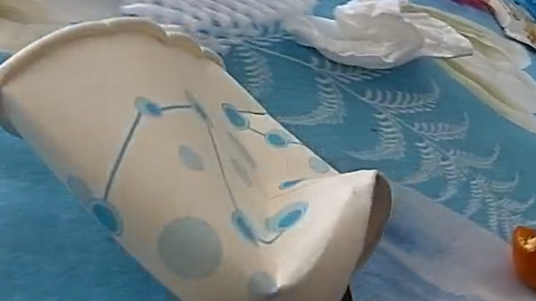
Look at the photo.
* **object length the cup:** 7.2 cm
